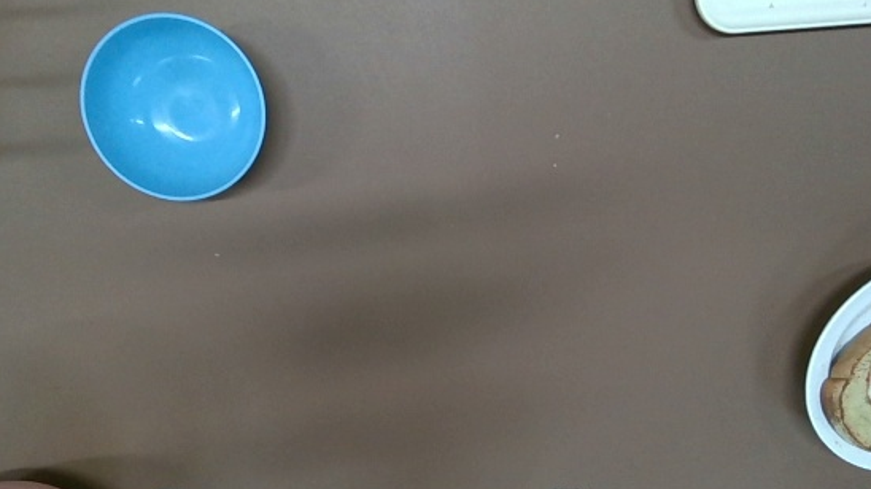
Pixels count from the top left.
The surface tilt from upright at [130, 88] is 50°.
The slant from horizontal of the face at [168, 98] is 11°.
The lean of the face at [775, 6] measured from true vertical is 88°.
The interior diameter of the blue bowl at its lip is 12 cm.
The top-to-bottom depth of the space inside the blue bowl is 4 cm.
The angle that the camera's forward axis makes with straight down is 15°.
